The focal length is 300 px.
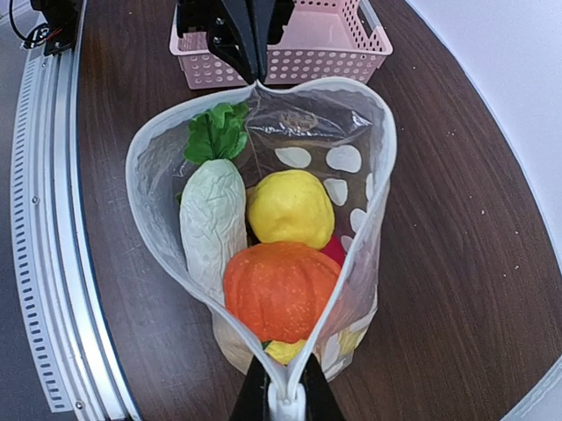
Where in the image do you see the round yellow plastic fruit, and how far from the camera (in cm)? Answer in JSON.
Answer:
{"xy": [290, 210], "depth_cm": 21.9}

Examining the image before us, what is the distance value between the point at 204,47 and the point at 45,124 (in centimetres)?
28.7

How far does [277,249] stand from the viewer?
0.202 m

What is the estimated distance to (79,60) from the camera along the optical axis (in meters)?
0.391

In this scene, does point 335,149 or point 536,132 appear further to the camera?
point 536,132

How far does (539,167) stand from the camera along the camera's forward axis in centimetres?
41.5

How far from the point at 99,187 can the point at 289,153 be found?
0.266 meters

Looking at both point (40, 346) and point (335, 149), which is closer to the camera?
point (335, 149)

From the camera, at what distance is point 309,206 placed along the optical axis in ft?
0.722

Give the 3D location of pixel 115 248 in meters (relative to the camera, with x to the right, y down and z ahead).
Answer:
(-0.203, 0.048, 0.314)

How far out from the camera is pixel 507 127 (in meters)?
0.457

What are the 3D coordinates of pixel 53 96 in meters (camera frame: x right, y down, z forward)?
(-0.382, -0.184, 0.362)

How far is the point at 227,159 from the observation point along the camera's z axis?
0.208m

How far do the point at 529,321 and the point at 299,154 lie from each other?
0.466 m

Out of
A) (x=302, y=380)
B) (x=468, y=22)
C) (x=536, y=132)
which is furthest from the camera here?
(x=468, y=22)

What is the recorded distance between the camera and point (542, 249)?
0.392 m

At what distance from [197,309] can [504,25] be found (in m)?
0.683

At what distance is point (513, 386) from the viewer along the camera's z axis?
12.35 inches
